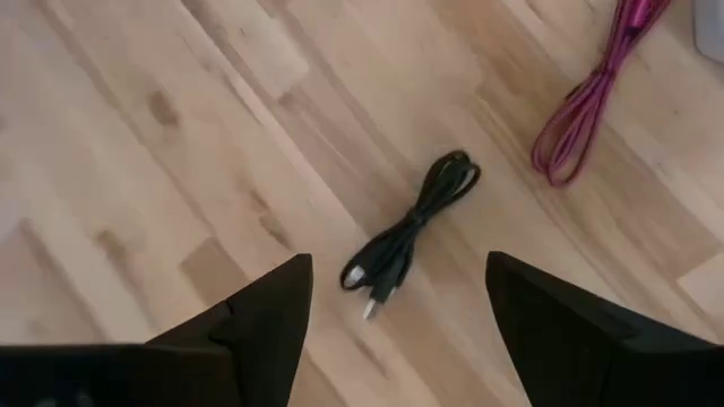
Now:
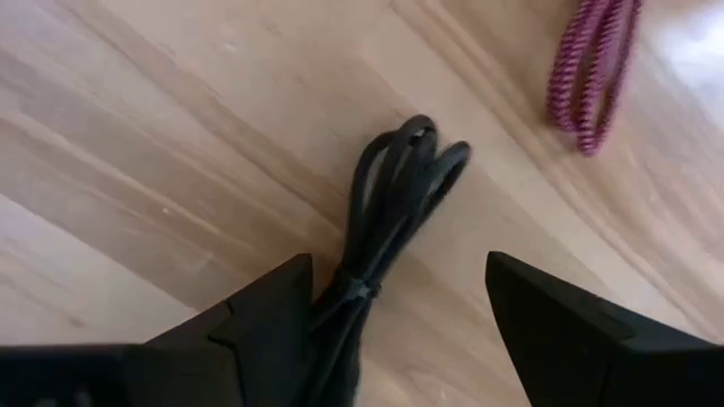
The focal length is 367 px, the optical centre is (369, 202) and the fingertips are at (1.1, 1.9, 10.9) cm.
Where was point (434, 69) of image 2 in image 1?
[479, 134]
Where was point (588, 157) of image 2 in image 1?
[564, 191]
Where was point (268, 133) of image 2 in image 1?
[389, 139]
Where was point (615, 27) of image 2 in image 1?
[582, 121]
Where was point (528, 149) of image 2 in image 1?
[527, 181]
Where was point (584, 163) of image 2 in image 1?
[561, 194]
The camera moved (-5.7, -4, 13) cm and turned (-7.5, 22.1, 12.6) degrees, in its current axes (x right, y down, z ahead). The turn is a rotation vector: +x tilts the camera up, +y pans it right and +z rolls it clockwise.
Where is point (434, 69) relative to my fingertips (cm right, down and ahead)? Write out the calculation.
Match in image 1: (479, 134)
Lens distortion: small
With the camera's turn undone = (479, 134) rotated by (7.5, -22.1, -12.6) degrees = (314, 78)
Disparity in x = 314 - 434 = -120 px
Pixels from centre = 314 - 369 = -55 px
Depth = (focal length * move right - pixels from centre * move ahead) / disparity = (367 * (-5.7) - (-55) * 13) / (-120) = (-2091.9 - (-715)) / (-120) = -1376.9 / (-120) = 11.5 cm
Right of the camera = (x - centre x) * depth / focal length = (434 - 369) * 11.5 / 367 = 2.0 cm
Down from the camera = (y - centre y) * depth / focal length = (69 - 202) * 11.5 / 367 = -4.2 cm
From the fingertips = (right, down, depth) - fingertips = (2.0, -4.2, 11.5) - (1.1, 1.9, 10.9) = (0.9, -6.1, 0.6) cm
Between the fingers? no
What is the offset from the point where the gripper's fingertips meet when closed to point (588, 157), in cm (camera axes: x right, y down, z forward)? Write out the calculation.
Match in image 1: (564, 191)
Lens distortion: small
With the camera's turn undone = (564, 191) rotated by (7.5, -22.1, -12.6) degrees = (398, 122)
Disparity in x = 398 - 588 = -190 px
Pixels from centre = 398 - 369 = 29 px
Depth = (focal length * move right - pixels from centre * move ahead) / disparity = (367 * (-5.7) - 29 * 13) / (-190) = (-2091.9 - 377) / (-190) = -2468.9 / (-190) = 13.0 cm
Right of the camera = (x - centre x) * depth / focal length = (588 - 369) * 13.0 / 367 = 7.8 cm
Down from the camera = (y - centre y) * depth / focal length = (157 - 202) * 13.0 / 367 = -1.6 cm
From the fingertips = (right, down, depth) - fingertips = (7.8, -1.6, 13.0) - (1.1, 1.9, 10.9) = (6.7, -3.5, 2.1) cm
Between the fingers? no
